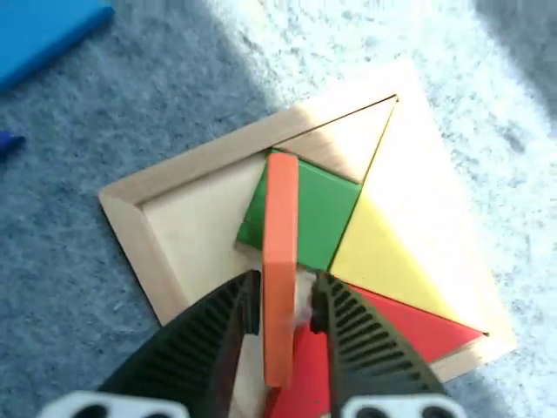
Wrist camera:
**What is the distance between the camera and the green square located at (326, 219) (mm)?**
143

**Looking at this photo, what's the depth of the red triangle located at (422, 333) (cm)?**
15

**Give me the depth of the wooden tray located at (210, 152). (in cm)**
14

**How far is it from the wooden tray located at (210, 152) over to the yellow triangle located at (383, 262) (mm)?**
75

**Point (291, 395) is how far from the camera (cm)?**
15

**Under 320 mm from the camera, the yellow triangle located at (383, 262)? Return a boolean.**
True

